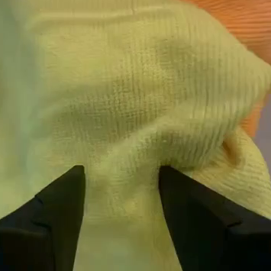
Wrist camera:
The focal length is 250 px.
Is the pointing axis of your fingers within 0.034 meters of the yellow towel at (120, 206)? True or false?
true
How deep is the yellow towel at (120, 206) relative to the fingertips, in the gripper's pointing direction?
0.6 centimeters
